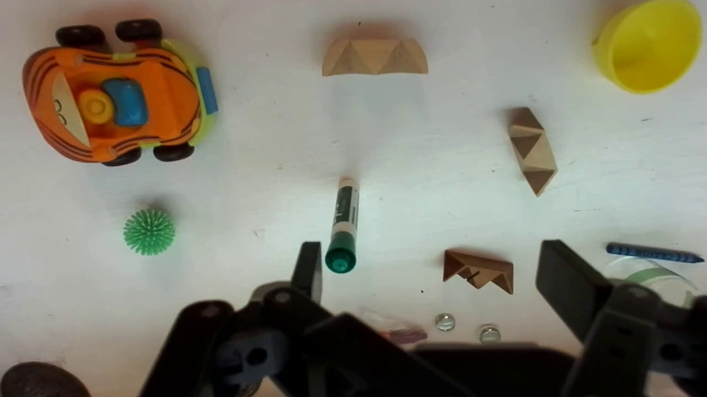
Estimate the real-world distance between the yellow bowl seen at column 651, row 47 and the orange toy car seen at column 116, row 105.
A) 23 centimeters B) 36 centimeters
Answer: B) 36 centimeters
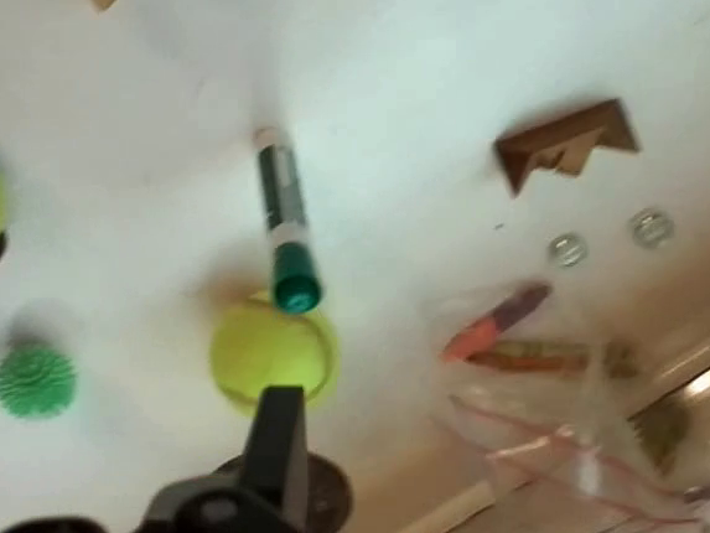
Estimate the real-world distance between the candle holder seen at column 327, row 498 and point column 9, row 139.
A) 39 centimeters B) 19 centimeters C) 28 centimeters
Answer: C) 28 centimeters
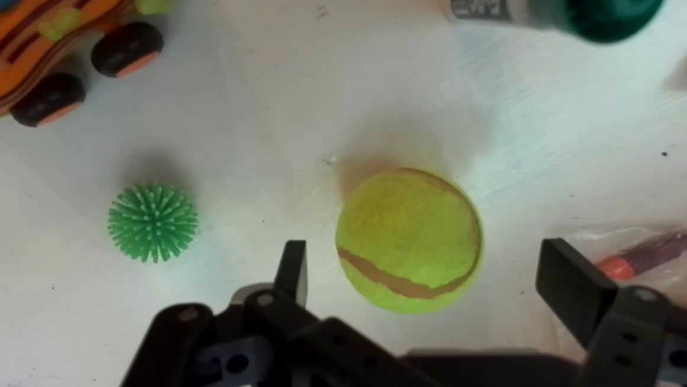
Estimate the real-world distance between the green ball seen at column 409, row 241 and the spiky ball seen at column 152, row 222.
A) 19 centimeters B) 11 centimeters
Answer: B) 11 centimeters
